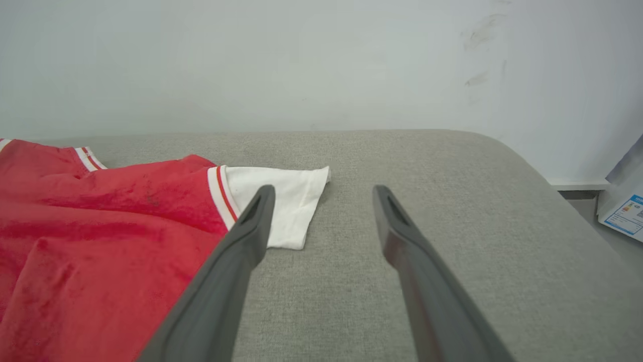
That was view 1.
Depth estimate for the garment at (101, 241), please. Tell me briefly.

Looks like 0.214 m.

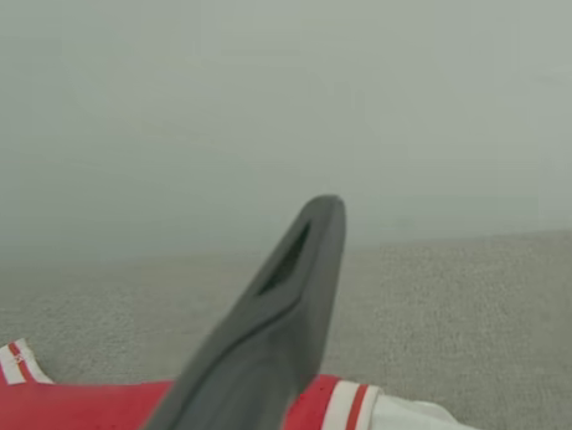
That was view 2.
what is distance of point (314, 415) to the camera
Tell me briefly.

0.234 m or so.

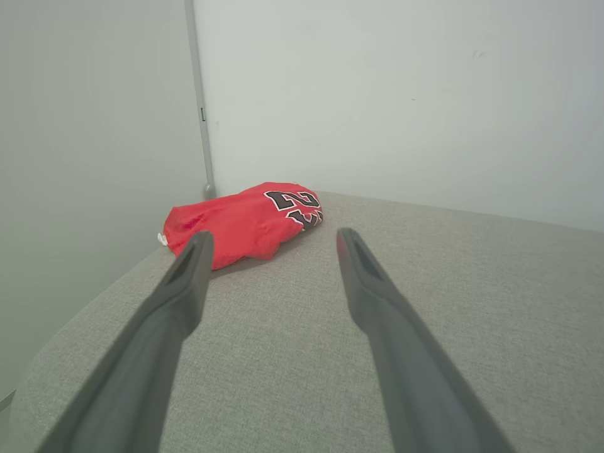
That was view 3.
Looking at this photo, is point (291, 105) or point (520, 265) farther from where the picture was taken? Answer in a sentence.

It would be point (291, 105).

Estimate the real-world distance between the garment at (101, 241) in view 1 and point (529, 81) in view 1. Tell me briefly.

~0.768 m

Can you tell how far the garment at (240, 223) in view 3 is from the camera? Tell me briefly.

Approximately 0.383 m.

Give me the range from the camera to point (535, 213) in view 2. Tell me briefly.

Roughly 0.587 m.

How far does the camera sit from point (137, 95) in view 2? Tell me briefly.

About 0.612 m from the camera.

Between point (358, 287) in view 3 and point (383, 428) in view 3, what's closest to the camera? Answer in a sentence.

It looks like point (358, 287) in view 3 is nearer.

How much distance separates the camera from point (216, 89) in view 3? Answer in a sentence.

I'd estimate 0.799 m.

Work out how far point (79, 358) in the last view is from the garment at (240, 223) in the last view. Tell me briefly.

Straight line: 0.213 m.

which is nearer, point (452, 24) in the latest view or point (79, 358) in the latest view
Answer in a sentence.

Point (79, 358) in the latest view is in front.

